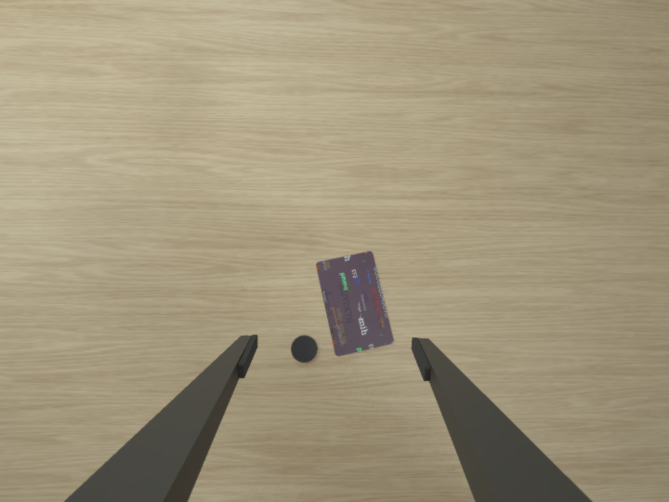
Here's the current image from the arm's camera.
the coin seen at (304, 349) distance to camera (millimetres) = 343
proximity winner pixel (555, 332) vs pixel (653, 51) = pixel (555, 332)
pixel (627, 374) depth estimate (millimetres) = 358
